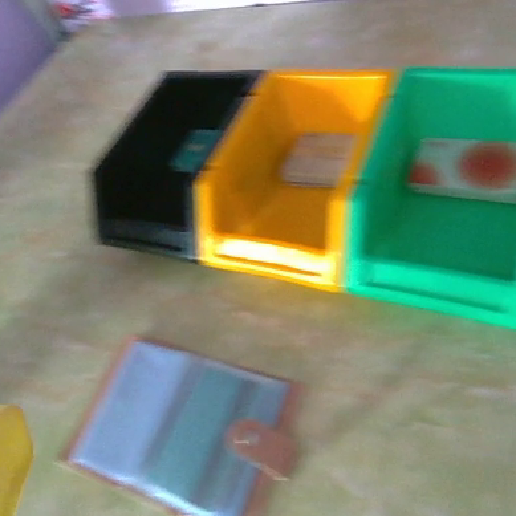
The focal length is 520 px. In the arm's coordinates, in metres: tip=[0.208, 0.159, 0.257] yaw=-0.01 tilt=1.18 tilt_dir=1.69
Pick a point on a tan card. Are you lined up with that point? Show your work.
Tan card: at (315, 158)
Where the gripper would land if it went straight down: below the picture
Offset right in the picture: about -0.034 m
Offset up in the picture: about 0.324 m
Picture right, in the arm's axes = (cos(yaw), sin(yaw)) = (cos(-0.01), sin(-0.01)) = (1.000, -0.010)
Picture up, in the arm's axes = (-sin(yaw), cos(yaw)) = (0.010, 1.000)
Move = offset right * picture right + offset up * picture up = -0.034 * (1.000, -0.010) + 0.324 * (0.010, 1.000) = (-0.031, 0.324) m
New position = tip + move = (0.208, 0.159) + (-0.031, 0.324) = (0.177, 0.483) m
Length of the move = sqrt((-0.031)^2 + 0.324^2) = 0.325 m
Lined up (within 0.02 m)? 0.325 >= 0.02, so no
